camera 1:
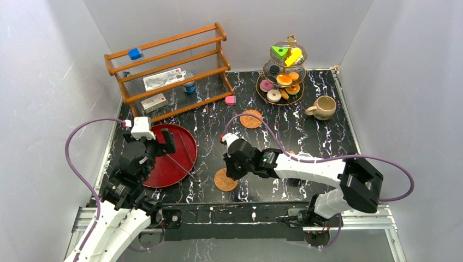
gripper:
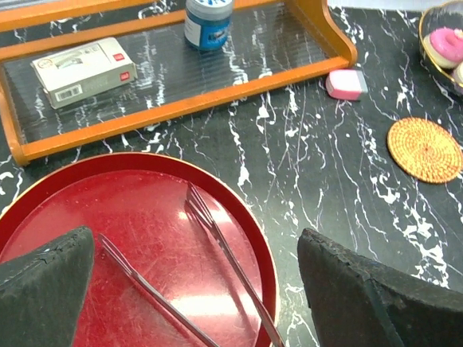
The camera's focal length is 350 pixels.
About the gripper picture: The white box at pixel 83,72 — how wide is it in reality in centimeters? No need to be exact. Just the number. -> 6
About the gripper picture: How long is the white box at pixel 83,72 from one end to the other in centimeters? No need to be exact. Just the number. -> 11
